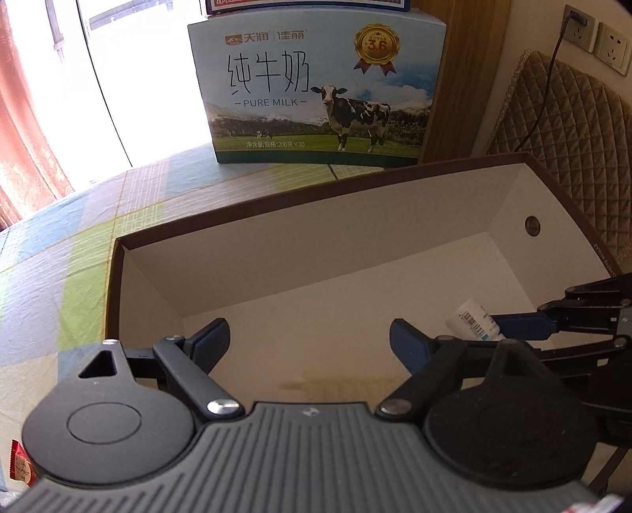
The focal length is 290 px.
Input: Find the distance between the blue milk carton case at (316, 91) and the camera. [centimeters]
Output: 29.7 cm
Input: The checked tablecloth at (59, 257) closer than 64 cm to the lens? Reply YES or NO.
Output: YES
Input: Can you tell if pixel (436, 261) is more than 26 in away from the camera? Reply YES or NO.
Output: NO
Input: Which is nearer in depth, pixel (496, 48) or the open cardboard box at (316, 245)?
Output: the open cardboard box at (316, 245)
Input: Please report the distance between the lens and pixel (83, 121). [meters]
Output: 1.006 m
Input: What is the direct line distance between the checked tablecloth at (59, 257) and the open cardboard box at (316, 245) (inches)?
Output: 14.2 in
